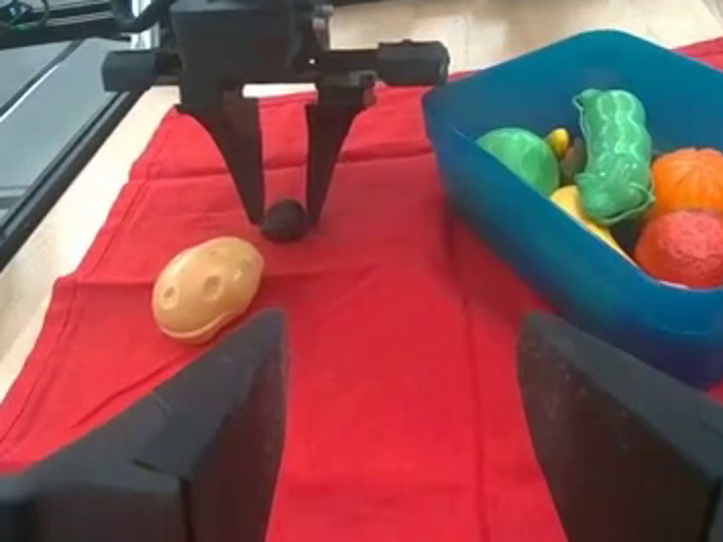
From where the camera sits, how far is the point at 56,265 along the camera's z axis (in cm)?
39.7

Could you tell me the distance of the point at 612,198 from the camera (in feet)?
0.971

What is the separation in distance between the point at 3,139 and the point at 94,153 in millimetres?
2370

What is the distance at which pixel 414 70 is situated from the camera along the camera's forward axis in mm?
319

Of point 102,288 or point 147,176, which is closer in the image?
point 102,288

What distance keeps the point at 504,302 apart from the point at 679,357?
0.278 ft

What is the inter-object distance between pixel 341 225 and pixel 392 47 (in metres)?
0.104

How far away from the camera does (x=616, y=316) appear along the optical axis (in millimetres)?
248

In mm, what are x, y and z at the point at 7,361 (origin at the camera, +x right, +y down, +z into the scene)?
(-184, 47, 339)

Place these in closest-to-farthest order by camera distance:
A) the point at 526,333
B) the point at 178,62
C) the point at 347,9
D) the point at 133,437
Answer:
the point at 133,437 < the point at 526,333 < the point at 178,62 < the point at 347,9

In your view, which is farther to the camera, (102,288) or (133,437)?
(102,288)

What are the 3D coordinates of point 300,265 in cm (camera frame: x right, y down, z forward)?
(-3.3, -0.3, 35.5)

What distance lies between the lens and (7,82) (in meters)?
2.991

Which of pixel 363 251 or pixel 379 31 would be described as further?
pixel 379 31

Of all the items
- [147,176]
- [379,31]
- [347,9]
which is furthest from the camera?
[347,9]

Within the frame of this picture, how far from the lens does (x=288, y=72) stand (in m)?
0.324

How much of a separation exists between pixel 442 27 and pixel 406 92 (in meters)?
0.127

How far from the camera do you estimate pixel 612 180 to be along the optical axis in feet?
0.973

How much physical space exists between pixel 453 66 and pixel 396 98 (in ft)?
0.216

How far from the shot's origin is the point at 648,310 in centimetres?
23.2

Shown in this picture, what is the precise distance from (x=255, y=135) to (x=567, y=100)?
0.185 metres

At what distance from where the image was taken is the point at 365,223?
37.3 centimetres

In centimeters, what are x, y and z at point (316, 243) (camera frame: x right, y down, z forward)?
(-2.5, -1.6, 36.6)
